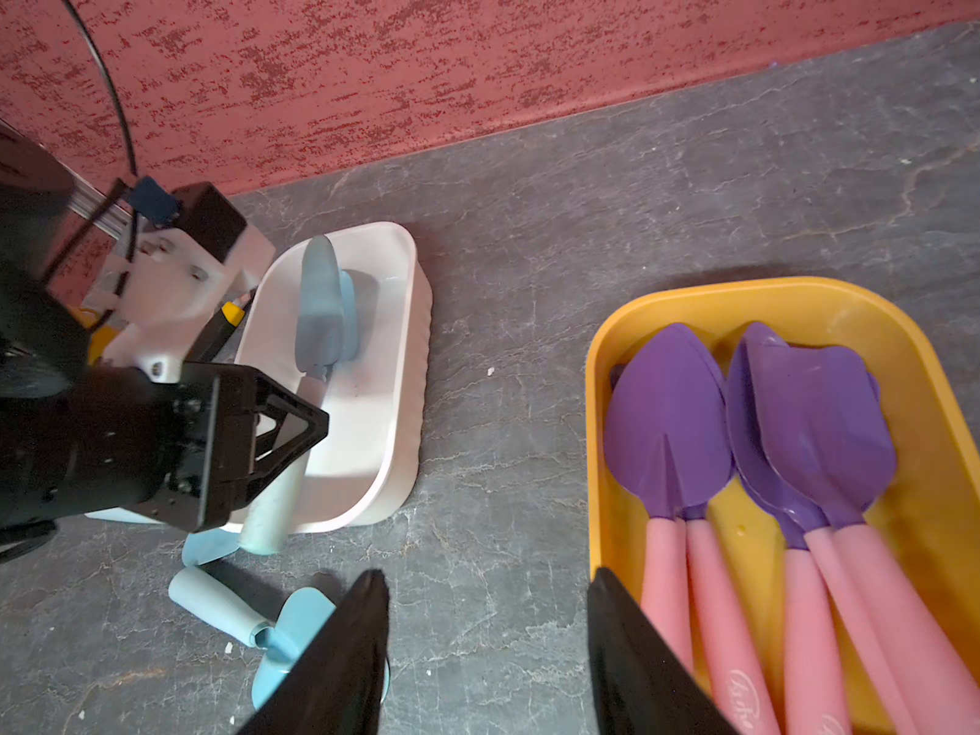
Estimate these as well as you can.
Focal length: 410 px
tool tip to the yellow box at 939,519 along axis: 3.2 in
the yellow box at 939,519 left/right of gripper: right
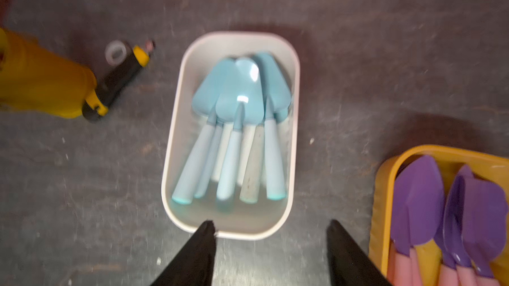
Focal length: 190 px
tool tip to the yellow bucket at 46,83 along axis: 8.0 in
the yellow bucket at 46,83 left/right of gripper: left
